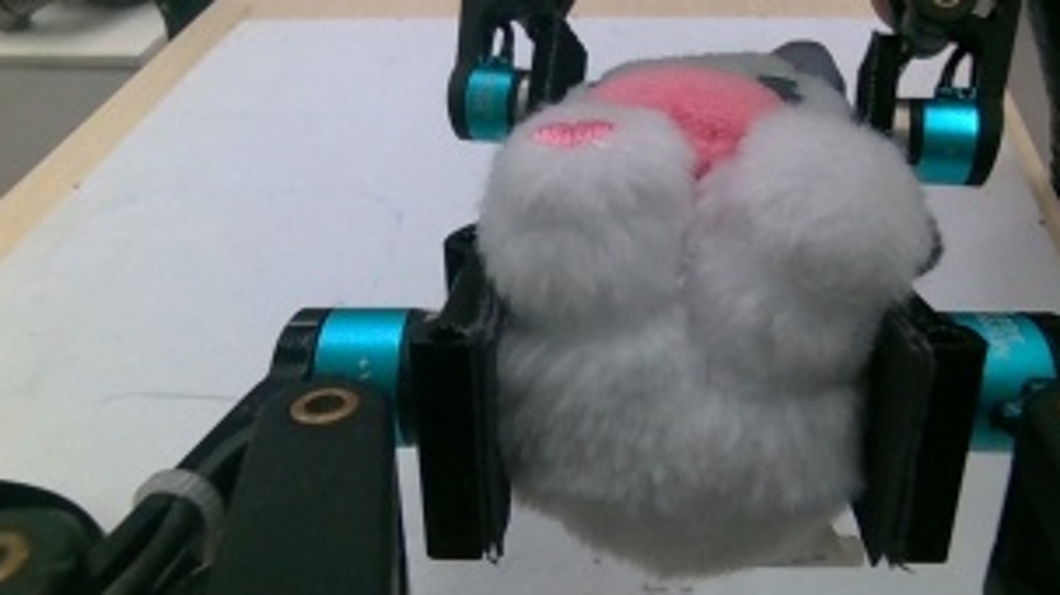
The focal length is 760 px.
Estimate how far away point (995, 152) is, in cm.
12.8
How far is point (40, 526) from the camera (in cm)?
5.6
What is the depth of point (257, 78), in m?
0.49
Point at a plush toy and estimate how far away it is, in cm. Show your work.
Pixel: (708, 236)
Edges: (500, 336), (904, 295)
Span in the image = √((904 − 500)² + (336 − 295)²) = 406 px
Real span ≈ 4.1 cm
Depth = focal length × real span / span in the image = 760 × 4.1 / 406 = 7.7 cm
